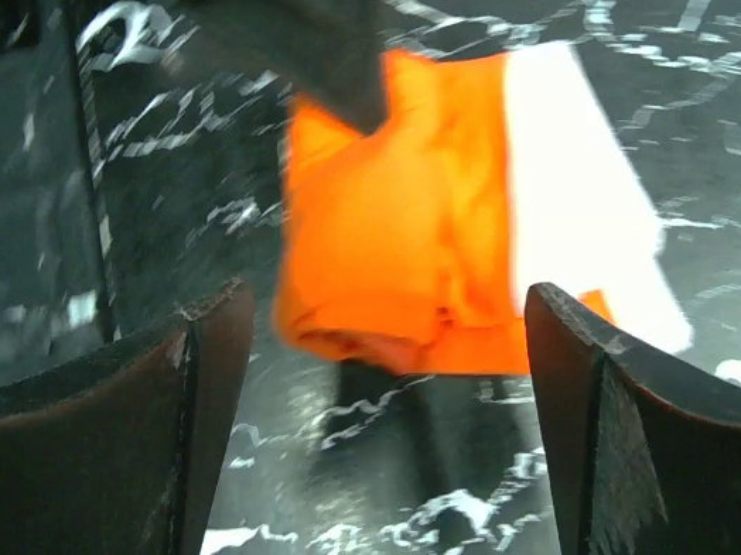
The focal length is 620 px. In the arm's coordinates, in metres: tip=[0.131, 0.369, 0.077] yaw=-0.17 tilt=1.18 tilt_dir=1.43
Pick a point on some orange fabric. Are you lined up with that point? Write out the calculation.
Orange fabric: at (393, 300)
Spot straight below the gripper: (395, 311)
Offset right in the picture ≈ -0.001 m
Offset up in the picture ≈ 0.003 m
Picture right, in the arm's axes = (cos(yaw), sin(yaw)) = (cos(-0.17), sin(-0.17)) = (0.986, -0.169)
Picture up, in the arm's axes = (-sin(yaw), cos(yaw)) = (0.169, 0.986)
Move = offset right × picture right + offset up × picture up = -0.001 × (0.986, -0.169) + 0.003 × (0.169, 0.986) = (0.000, 0.003) m
Target = tip + move = (0.131, 0.369) + (0.000, 0.003) = (0.131, 0.372) m
Length of the move = √(0.000² + 0.003²) = 0.003 m
Lined up (within 0.02 m)? 0.003 < 0.02, so yes
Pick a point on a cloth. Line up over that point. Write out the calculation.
Cloth: at (481, 202)
Spot straight below the gripper: (395, 311)
Offset right in the picture ≈ 0.026 m
Offset up in the picture ≈ 0.038 m
Picture right, in the arm's axes = (cos(yaw), sin(yaw)) = (cos(-0.17), sin(-0.17)) = (0.986, -0.169)
Picture up, in the arm's axes = (-sin(yaw), cos(yaw)) = (0.169, 0.986)
Move = offset right × picture right + offset up × picture up = 0.026 × (0.986, -0.169) + 0.038 × (0.169, 0.986) = (0.032, 0.033) m
Target = tip + move = (0.131, 0.369) + (0.032, 0.033) = (0.163, 0.402) m
Length of the move = √(0.032² + 0.033²) = 0.046 m
Lined up before moving (within 0.02 m)? 0.046 ≥ 0.02, so no
